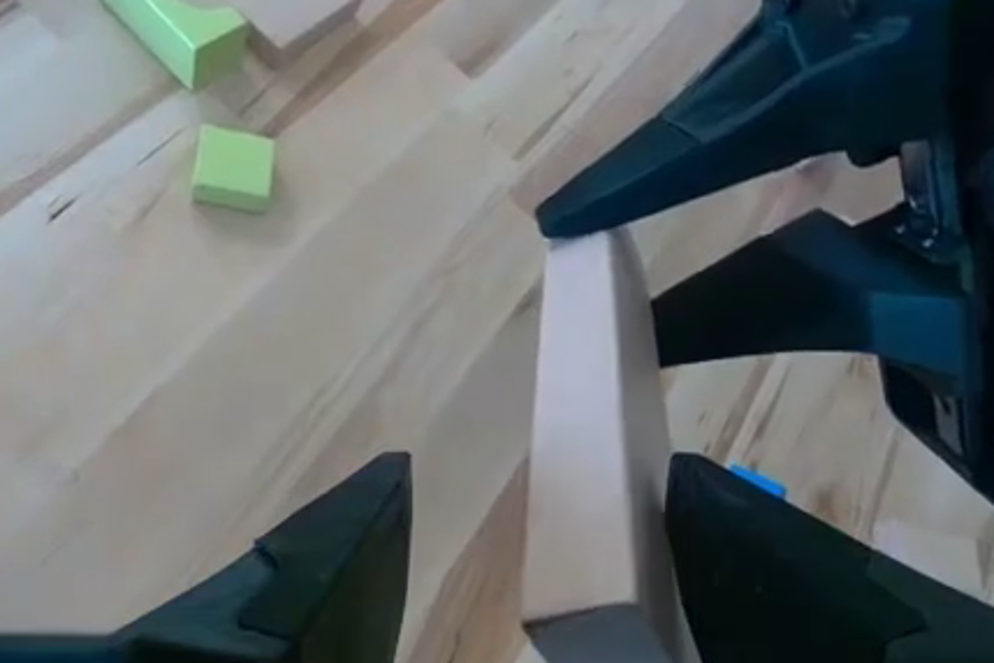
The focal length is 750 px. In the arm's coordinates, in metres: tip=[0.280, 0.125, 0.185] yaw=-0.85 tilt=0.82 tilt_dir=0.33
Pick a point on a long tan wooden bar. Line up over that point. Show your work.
Long tan wooden bar: at (598, 483)
Where the gripper would land: (552, 492)
Offset right in the picture ≈ 0.003 m
Offset up in the picture ≈ 0.000 m
Picture right, in the arm's axes = (cos(yaw), sin(yaw)) = (cos(-0.85), sin(-0.85)) = (0.660, -0.751)
Picture up, in the arm's axes = (-sin(yaw), cos(yaw)) = (0.751, 0.660)
Move = offset right · picture right + offset up · picture up = 0.003 · (0.660, -0.751) + 0.000 · (0.751, 0.660) = (0.002, -0.002) m
Goal = tip + move = (0.280, 0.125) + (0.002, -0.002) = (0.282, 0.123) m
Length of the move = √(0.002² + (-0.002)²) = 0.003 m
Lined up already (within 0.02 m)? 0.003 < 0.02, so yes
